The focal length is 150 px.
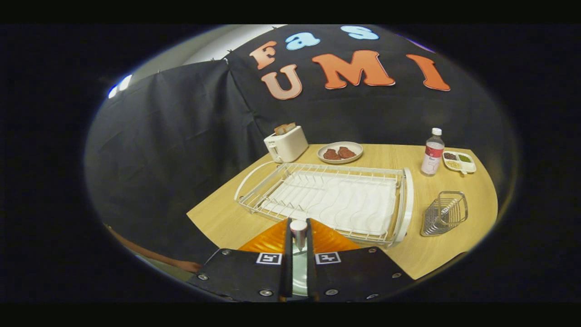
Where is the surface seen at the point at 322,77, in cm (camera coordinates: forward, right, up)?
(64.2, 14.5, 56.0)

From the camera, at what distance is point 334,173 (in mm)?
508

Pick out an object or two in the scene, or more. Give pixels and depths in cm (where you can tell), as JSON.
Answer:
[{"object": "white toaster", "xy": [286, 143], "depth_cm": 65.9}, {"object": "white wire dish rack", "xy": [327, 200]}, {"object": "small divided dish", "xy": [459, 161]}, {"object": "bottle", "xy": [432, 152]}, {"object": "metal spoon", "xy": [298, 236]}, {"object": "small wire basket", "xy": [445, 213]}]

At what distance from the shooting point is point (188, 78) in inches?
25.28

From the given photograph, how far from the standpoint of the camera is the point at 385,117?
23.79 inches

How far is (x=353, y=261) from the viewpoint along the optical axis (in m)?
0.062

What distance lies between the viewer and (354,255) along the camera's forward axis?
0.221 ft

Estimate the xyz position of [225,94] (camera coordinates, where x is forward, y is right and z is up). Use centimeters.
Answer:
(90.2, -52.1, 65.2)

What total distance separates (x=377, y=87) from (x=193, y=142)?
3.770 feet

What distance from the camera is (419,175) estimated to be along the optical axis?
35.6 centimetres

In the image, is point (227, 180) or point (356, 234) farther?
point (227, 180)

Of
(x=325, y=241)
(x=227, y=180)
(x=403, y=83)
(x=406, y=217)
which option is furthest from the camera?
(x=227, y=180)

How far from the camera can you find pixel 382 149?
1.865ft

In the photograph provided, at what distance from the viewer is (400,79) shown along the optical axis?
42.3cm

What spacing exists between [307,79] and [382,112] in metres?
0.456

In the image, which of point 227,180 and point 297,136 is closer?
point 297,136

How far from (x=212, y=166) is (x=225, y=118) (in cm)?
42.9

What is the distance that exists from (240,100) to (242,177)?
70.1 centimetres
